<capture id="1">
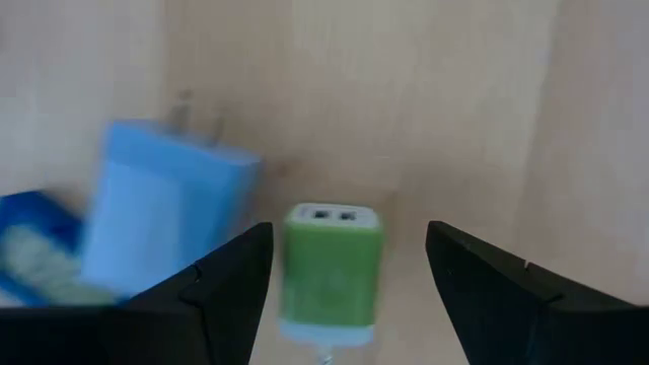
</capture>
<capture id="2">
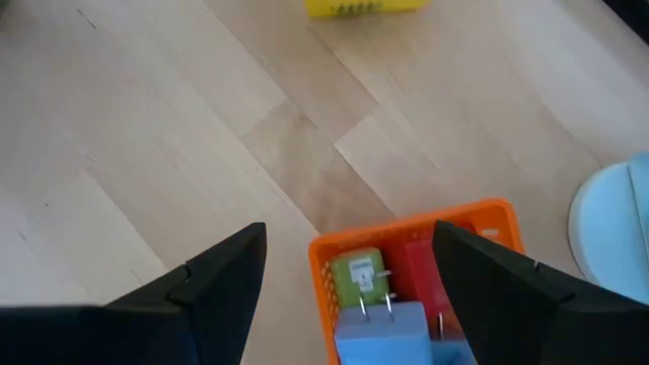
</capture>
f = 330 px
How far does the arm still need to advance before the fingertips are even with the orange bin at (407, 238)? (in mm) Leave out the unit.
69
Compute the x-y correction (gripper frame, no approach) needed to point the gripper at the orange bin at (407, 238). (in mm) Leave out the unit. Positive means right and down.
+37, +42
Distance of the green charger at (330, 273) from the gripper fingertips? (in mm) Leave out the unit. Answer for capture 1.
17
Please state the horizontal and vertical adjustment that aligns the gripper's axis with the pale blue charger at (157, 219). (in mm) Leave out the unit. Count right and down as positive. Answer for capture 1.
-62, -8
